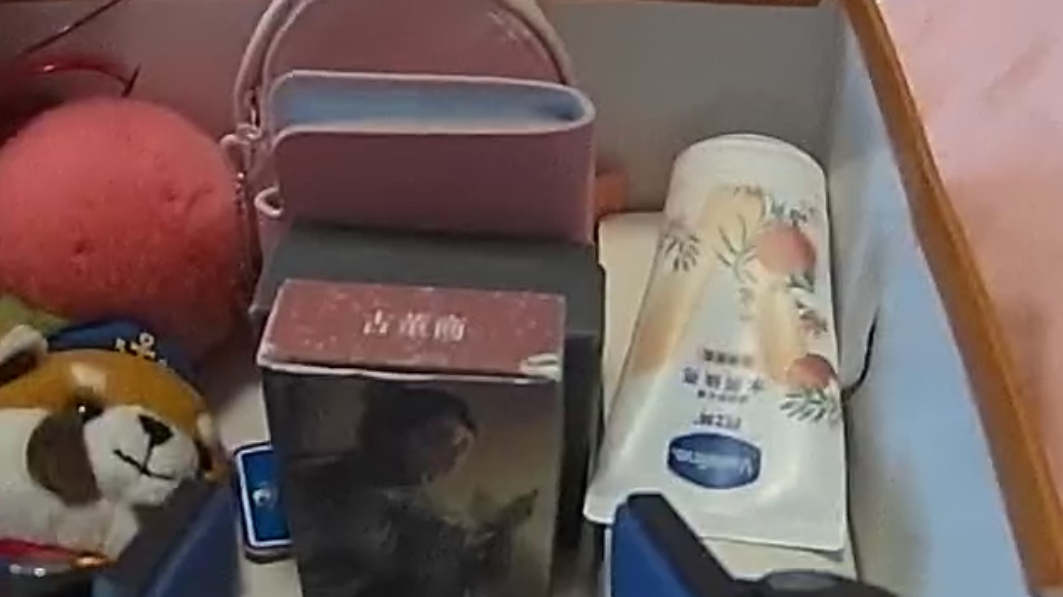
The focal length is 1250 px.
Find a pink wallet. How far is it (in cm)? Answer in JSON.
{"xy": [424, 155], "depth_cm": 26.1}
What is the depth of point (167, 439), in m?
0.264
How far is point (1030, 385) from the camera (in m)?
0.267
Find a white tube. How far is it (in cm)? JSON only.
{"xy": [722, 421], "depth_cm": 26.7}
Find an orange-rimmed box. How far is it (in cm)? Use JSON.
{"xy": [685, 41], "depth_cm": 31.6}
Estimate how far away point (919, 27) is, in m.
0.392
